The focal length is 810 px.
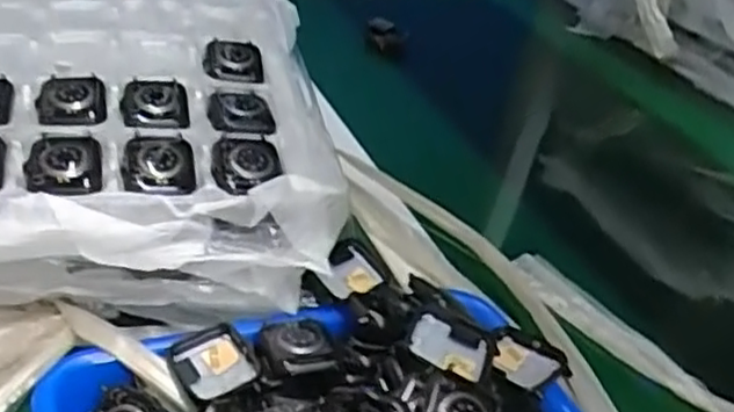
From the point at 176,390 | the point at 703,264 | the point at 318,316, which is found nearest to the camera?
the point at 176,390

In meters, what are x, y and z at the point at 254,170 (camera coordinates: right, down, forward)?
(-0.061, -0.019, 0.436)

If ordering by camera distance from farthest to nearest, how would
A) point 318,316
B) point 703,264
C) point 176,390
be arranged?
point 703,264
point 318,316
point 176,390

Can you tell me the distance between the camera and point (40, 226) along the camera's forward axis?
38.1 centimetres

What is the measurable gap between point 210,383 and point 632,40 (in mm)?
644

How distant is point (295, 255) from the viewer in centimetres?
41.9

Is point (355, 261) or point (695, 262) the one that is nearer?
point (355, 261)

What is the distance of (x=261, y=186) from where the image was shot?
16.38 inches

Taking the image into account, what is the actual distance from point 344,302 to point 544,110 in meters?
0.675

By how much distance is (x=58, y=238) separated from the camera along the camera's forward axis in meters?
0.377

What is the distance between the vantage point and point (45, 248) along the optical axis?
1.245 ft

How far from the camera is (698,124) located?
83.5cm

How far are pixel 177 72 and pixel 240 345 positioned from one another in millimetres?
194

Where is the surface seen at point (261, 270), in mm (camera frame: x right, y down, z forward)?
(-56, 34, 422)

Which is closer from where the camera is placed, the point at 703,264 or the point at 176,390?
the point at 176,390

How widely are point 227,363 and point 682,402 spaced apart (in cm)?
25.4

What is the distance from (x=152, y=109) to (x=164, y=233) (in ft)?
0.310

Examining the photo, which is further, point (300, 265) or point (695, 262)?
point (695, 262)

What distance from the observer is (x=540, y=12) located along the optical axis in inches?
39.98

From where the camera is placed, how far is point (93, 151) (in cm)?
43.1

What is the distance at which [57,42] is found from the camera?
516mm

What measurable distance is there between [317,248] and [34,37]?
24.6cm

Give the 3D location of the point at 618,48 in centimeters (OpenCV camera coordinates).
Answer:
(25.9, -16.2, 88.0)
